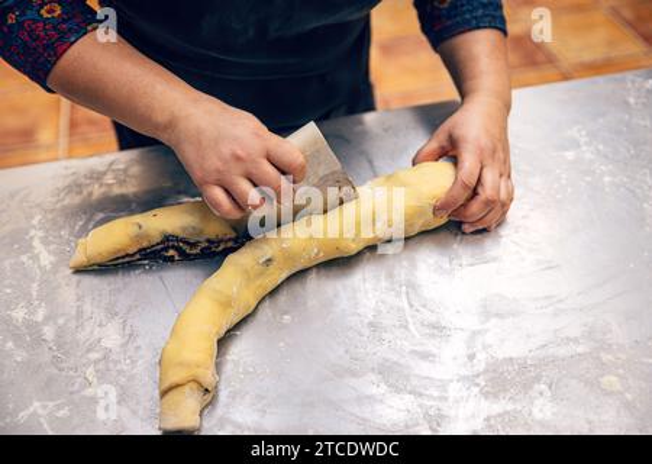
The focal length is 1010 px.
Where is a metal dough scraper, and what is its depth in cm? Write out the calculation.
Pixel: (315, 177)
Edges: (291, 219), (326, 142)
Apparent size = √((326 − 291)² + (219 − 142)²) = 85 px
Actual size ≈ 7.9 cm
Depth = focal length × actual size / apparent size = 1010 × 7.9 / 85 = 93.9 cm
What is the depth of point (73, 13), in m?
0.934
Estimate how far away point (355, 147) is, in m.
1.090
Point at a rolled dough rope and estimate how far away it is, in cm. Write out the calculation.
Pixel: (267, 276)
Edges: (160, 377), (446, 163)
Apparent size = √((446 − 160)² + (377 − 163)²) = 357 px
Actual size ≈ 32.6 cm
Depth = focal length × actual size / apparent size = 1010 × 32.6 / 357 = 92.2 cm
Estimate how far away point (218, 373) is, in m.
0.890
